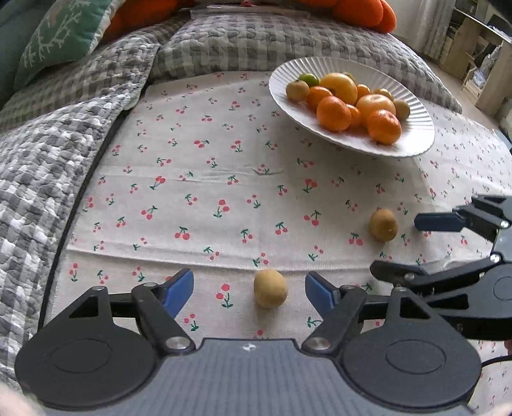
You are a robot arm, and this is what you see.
Prompt: Measured side to side, is the yellow fruit larger than 1 centimeter? Answer yes or no.
Response: Yes.

